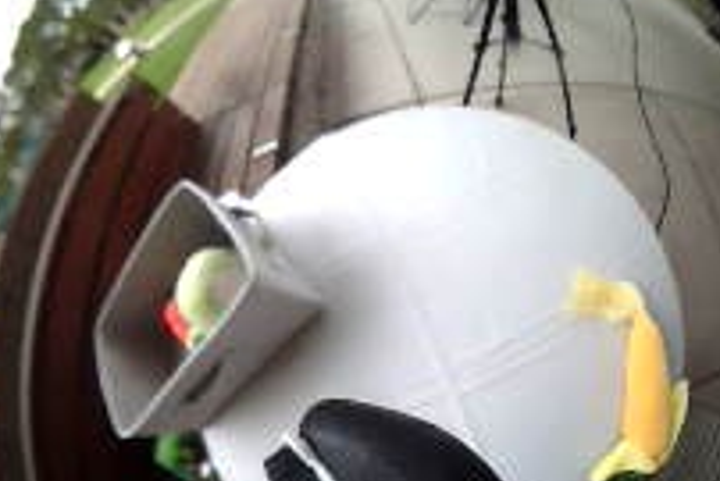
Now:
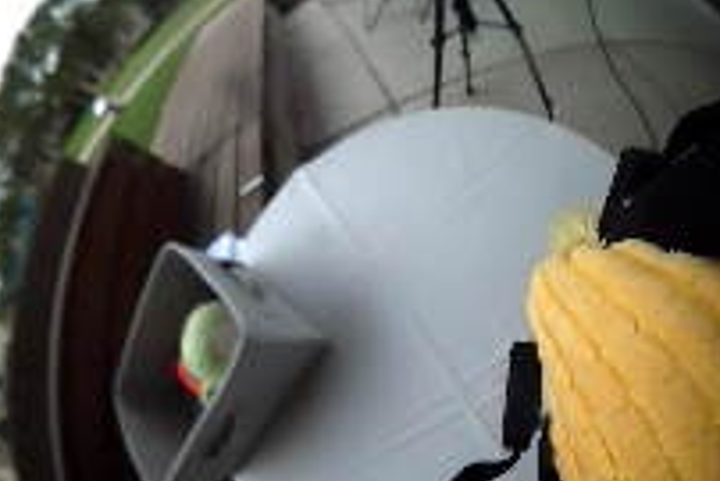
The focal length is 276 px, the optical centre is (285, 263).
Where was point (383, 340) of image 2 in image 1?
[379, 313]
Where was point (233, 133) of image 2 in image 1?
[256, 95]
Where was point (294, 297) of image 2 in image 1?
[297, 258]
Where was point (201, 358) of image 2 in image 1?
[195, 301]
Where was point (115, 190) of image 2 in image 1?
[127, 131]
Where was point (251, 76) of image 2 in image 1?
[284, 43]
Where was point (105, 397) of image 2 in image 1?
[82, 338]
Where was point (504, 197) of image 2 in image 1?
[518, 202]
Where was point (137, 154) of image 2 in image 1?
[155, 99]
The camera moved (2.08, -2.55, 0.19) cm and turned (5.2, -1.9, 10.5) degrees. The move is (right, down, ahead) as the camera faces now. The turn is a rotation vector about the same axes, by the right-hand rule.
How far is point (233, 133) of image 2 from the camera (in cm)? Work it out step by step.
Match in image 1: (256, 95)
Lens distortion: too large to triangulate
Depth ≈ 143.0 cm
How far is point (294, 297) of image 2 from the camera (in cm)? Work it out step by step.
Match in image 1: (297, 258)
Lens distortion: small
Corrected for the turn = (297, 258) rotated by (-5.2, 1.9, -10.5) degrees = (307, 280)
Shift in y = 280 − 297 = -17 px
Pixels from centre = 280 − 263 = 17 px
Depth = (focal length × move down − pixels from centre × move ahead) / shift = (276 × (-2.55) − 17 × 0.19) / (-17) = (-703.8 − 3.23) / (-17) = -707.03 / (-17) = 41.6 cm
